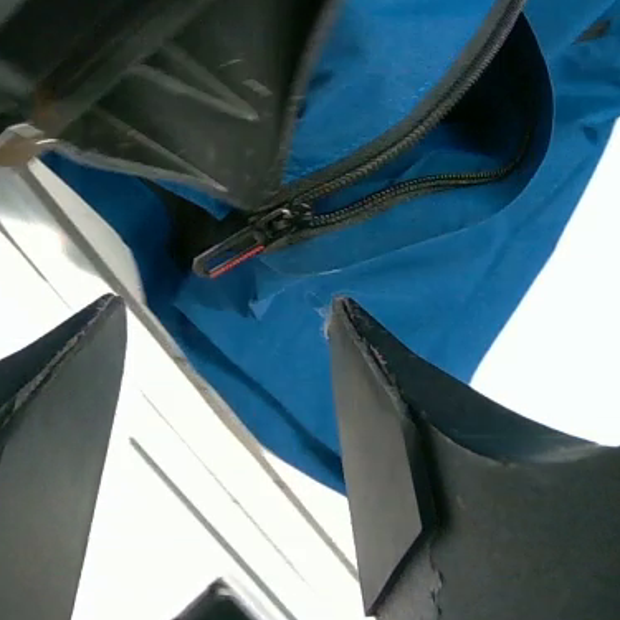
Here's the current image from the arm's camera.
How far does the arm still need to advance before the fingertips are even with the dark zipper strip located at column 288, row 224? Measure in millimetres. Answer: 43 millimetres
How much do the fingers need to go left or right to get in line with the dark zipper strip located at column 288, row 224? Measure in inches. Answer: right by 0.6 inches
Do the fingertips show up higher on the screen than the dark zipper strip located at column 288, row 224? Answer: no
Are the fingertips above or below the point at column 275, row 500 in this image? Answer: above
